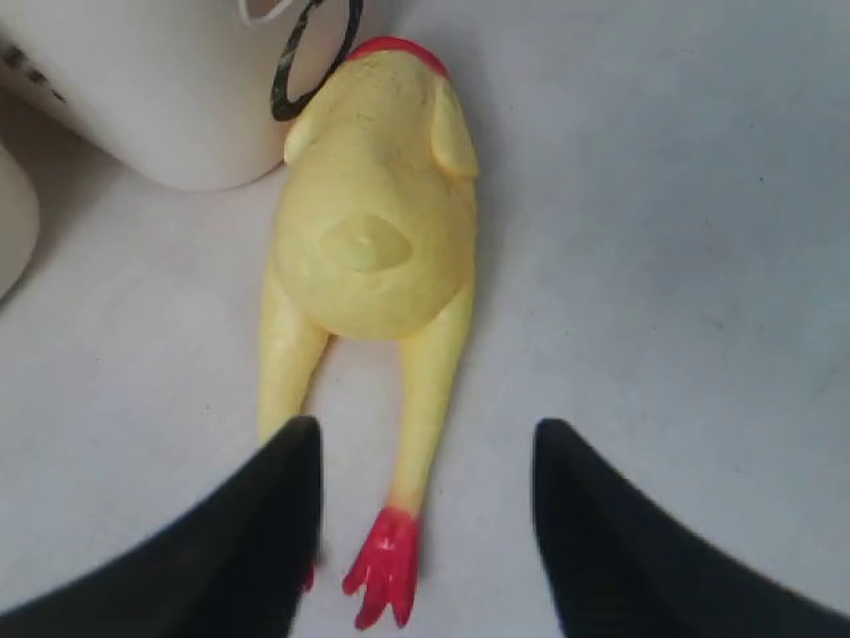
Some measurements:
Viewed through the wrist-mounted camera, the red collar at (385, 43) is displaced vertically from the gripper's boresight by 7.2 centimetres up.
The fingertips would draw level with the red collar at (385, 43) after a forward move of 19.0 centimetres.
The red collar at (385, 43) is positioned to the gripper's left.
